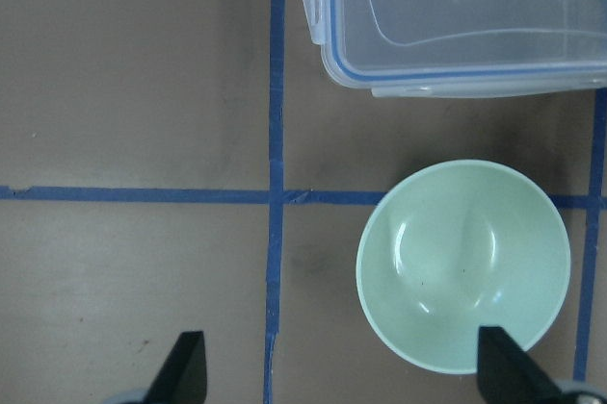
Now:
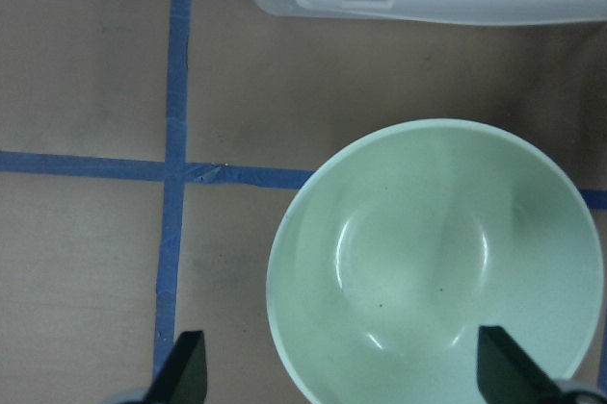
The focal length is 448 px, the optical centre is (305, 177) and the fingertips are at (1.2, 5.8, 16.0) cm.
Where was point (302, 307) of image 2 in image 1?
[373, 286]
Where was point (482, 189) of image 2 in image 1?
[490, 201]
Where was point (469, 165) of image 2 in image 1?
[481, 186]
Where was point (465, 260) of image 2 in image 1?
[480, 248]
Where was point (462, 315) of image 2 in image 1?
[480, 287]
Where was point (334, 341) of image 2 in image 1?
[394, 308]
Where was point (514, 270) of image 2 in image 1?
[514, 254]
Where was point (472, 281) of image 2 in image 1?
[485, 263]
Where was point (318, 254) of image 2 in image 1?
[380, 251]
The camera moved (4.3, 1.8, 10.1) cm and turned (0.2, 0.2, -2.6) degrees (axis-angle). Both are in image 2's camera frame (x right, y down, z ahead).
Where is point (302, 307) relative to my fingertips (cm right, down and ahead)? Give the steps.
In image 1: (373, 286)
Lens distortion: small
With the camera's turn undone = (373, 286) rotated by (-0.2, -0.2, 2.6) degrees = (366, 291)
Disparity in x = 366 - 302 = 64 px
Pixels from centre = 366 - 305 = 61 px
Depth = (focal length * move right - pixels from centre * move ahead) / disparity = (448 * 4.3 - 61 * 10.1) / 64 = (1926.4 - 616.1) / 64 = 1310.3 / 64 = 20.5 cm
Right of the camera = (x - centre x) * depth / focal length = (302 - 305) * 20.5 / 448 = -0.1 cm
Down from the camera = (y - centre y) * depth / focal length = (307 - 177) * 20.5 / 448 = 5.9 cm
Offset = (right, down, depth) - fingertips = (-0.1, 5.9, 20.5) - (1.2, 5.8, 16.0) = (-1.3, 0.1, 4.5) cm
Between the fingers? no
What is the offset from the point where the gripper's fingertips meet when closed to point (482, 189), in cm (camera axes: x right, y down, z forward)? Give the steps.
In image 1: (490, 201)
Lens distortion: small
With the camera's turn undone = (490, 201) rotated by (-0.2, -0.2, 2.6) degrees = (487, 211)
Disparity in y = 211 - 189 = 22 px
Pixels from centre = 211 - 177 = 34 px
Depth = (focal length * move down - pixels from centre * move ahead) / disparity = (448 * 1.8 - 34 * 10.1) / 22 = (806.4 - 343.4) / 22 = 463 / 22 = 21.0 cm
Right of the camera = (x - centre x) * depth / focal length = (482 - 305) * 21.0 / 448 = 8.3 cm
Down from the camera = (y - centre y) * depth / focal length = (189 - 177) * 21.0 / 448 = 0.6 cm
Offset = (right, down, depth) - fingertips = (8.3, 0.6, 21.0) - (1.2, 5.8, 16.0) = (7.1, -5.2, 5.0) cm
Between the fingers? no
